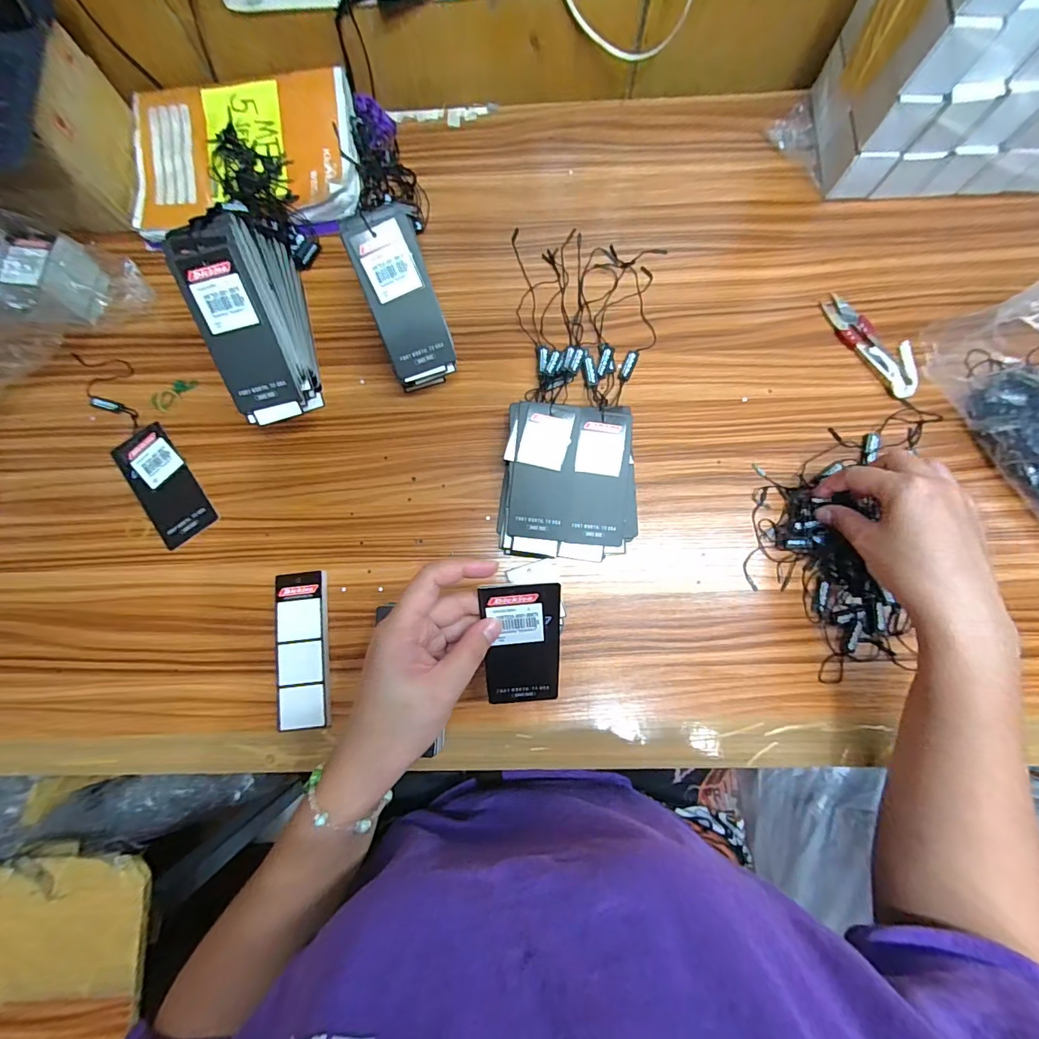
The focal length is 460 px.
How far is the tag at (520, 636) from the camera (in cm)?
29.6
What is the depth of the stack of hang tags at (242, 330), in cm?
36.0
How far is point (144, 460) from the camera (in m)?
0.394
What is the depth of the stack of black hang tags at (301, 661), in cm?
36.1
